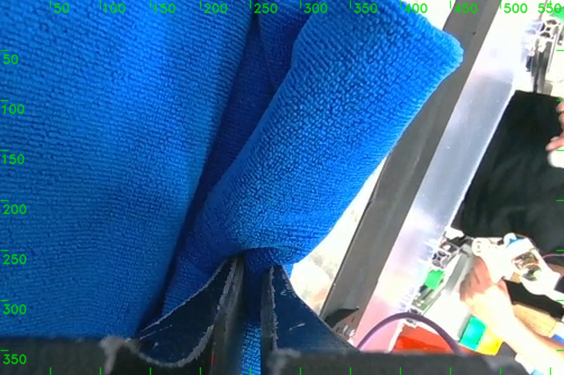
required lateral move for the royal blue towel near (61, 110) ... left
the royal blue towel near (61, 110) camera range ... 9.2 centimetres
